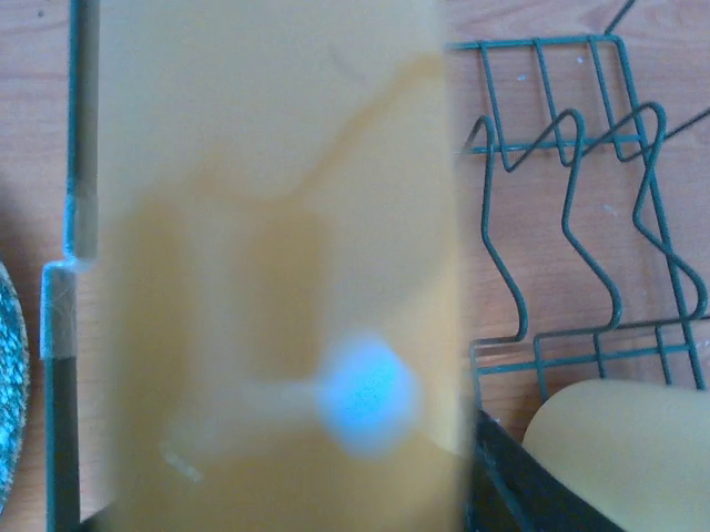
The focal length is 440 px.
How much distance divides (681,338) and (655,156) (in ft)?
0.32

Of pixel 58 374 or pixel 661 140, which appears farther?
pixel 661 140

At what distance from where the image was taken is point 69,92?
21.8 centimetres

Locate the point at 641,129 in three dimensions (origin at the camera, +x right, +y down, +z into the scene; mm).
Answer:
(157, -74, 234)

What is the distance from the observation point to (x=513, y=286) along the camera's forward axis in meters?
0.22

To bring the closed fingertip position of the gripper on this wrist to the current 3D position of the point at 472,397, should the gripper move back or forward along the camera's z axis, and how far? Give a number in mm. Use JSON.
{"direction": "forward", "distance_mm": 111}

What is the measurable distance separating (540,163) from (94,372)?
0.808 feet

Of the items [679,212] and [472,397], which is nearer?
[472,397]

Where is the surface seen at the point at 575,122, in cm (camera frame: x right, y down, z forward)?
(12.0, -7.7, 23.3)

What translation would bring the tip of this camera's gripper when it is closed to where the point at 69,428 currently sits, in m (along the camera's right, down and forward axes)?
(-0.067, 0.005, 0.003)

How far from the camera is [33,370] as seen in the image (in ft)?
0.65

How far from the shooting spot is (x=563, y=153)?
9.05 inches

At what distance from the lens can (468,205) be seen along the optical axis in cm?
22.3

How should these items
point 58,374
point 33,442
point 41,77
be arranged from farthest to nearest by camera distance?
point 41,77
point 33,442
point 58,374

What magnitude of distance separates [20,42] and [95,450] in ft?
0.70

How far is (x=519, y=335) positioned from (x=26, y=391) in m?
0.23

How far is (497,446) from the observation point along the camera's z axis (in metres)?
0.07

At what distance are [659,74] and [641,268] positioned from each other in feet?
0.37

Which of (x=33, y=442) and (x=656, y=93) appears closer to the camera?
(x=33, y=442)

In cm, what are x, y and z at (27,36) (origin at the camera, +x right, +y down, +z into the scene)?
(-17.3, -12.0, 22.7)

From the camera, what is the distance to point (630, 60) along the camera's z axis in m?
0.24

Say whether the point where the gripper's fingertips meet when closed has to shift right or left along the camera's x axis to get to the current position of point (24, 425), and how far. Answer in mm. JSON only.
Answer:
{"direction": "left", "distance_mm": 141}

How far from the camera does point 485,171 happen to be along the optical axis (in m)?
0.23

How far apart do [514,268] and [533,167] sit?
0.06m

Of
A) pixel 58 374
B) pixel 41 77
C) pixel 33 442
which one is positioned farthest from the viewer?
pixel 41 77

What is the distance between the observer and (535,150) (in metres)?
0.23

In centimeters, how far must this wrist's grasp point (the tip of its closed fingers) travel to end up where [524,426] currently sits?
14.5
